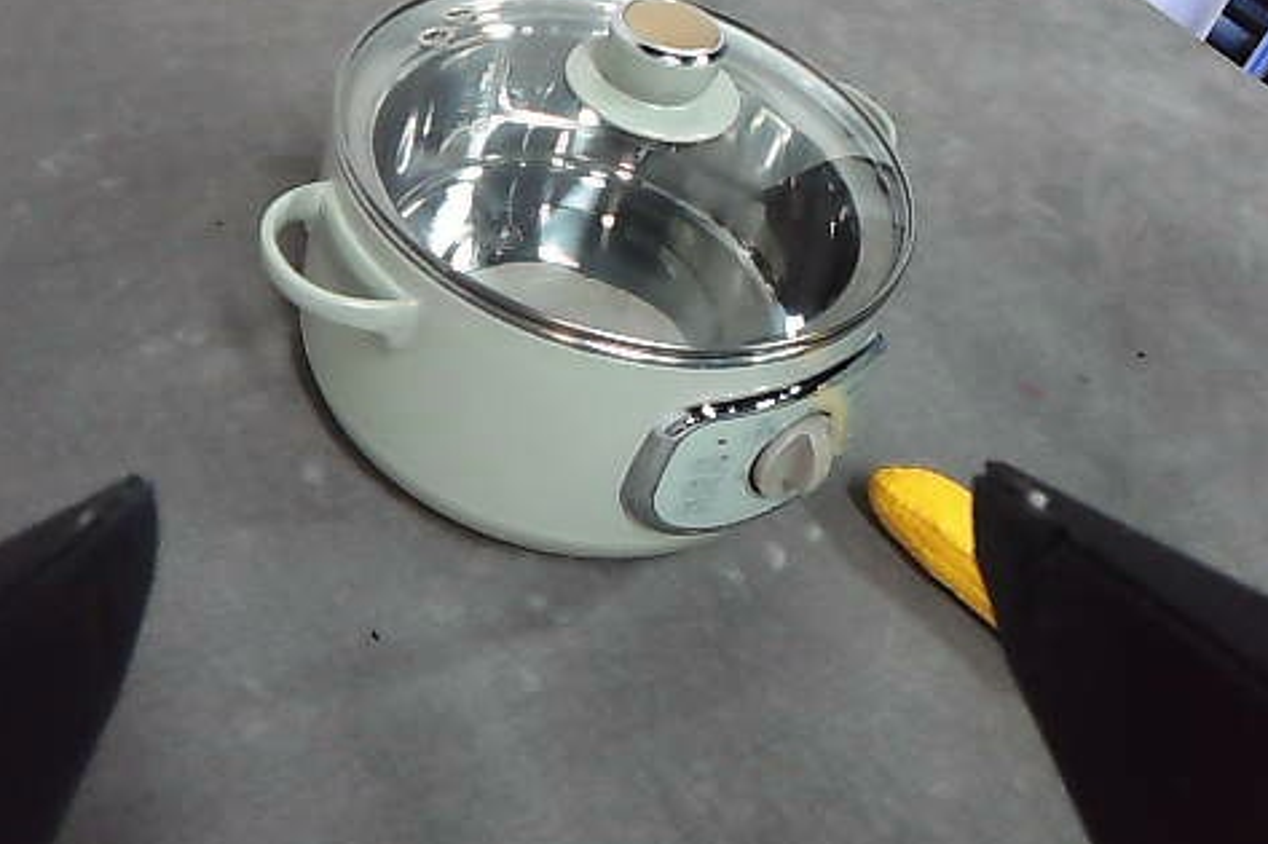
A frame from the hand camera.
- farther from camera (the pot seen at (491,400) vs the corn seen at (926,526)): corn
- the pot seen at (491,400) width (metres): 0.209
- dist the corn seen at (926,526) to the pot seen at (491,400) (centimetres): 21.6
